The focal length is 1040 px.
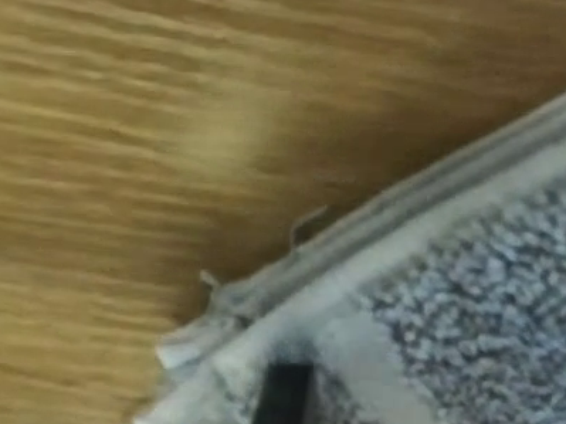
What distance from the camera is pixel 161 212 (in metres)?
0.161

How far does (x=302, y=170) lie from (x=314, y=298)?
1.9cm

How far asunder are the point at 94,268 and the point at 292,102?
4.1 cm

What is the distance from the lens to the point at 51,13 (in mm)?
154

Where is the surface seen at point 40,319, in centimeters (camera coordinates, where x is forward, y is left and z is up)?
(16.9, 3.7, -1.7)

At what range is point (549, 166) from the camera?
0.478ft

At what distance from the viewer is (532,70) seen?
14.8 centimetres

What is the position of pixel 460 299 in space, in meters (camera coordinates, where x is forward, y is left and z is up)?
(0.153, -0.027, -0.013)

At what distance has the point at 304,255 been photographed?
15.7cm

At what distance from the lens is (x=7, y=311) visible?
0.169 meters

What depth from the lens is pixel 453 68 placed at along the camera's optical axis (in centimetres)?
15.0

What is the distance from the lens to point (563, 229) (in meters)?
0.148

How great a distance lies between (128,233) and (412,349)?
0.046 metres

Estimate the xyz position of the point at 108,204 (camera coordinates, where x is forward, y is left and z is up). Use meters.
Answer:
(0.162, 0.026, 0.001)

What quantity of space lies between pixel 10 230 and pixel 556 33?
8.6 cm

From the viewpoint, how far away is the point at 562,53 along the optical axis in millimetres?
147
